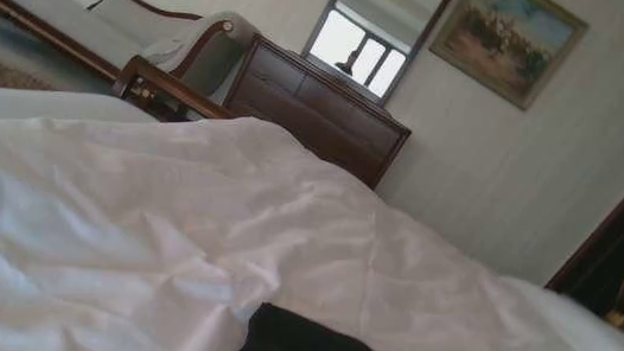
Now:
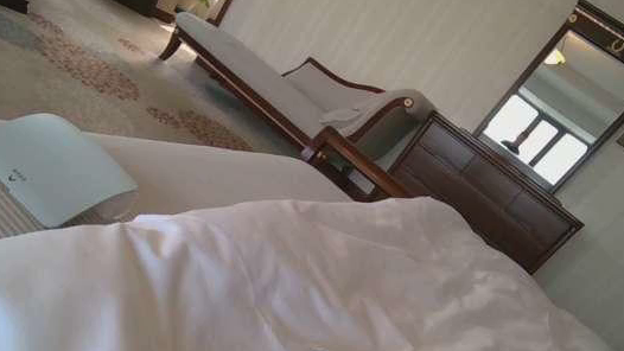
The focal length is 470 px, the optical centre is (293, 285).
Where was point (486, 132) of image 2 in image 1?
[314, 52]
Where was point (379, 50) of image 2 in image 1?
out of view
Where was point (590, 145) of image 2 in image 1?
[407, 55]
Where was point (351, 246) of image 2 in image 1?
[131, 161]
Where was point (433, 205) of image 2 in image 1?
[256, 124]
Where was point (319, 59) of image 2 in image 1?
out of view
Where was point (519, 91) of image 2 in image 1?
[336, 7]
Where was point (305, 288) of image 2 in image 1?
[50, 206]
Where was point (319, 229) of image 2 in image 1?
[86, 147]
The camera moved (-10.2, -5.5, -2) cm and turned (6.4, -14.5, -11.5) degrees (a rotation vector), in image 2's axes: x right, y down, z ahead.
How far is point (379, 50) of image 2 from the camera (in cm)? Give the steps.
Same point in image 1: out of view, so can't triangulate
Depth ≈ 347.4 cm
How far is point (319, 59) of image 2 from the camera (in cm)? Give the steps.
Same point in image 1: out of view, so can't triangulate
Depth ≈ 367.1 cm
